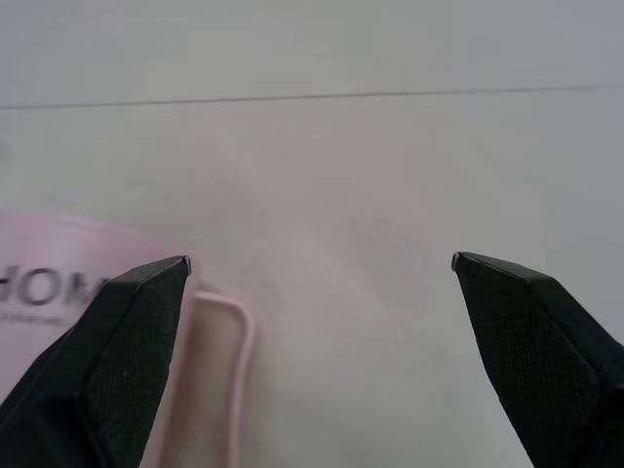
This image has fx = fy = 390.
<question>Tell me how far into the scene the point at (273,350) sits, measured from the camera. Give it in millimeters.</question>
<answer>~177 mm</answer>
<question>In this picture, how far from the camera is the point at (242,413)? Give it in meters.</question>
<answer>~0.166 m</answer>
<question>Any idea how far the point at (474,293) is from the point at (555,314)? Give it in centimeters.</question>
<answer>~2.7 cm</answer>
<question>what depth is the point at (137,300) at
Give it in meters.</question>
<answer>~0.072 m</answer>
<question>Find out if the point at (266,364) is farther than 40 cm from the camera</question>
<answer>no</answer>
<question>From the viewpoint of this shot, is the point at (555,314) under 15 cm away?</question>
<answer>yes</answer>
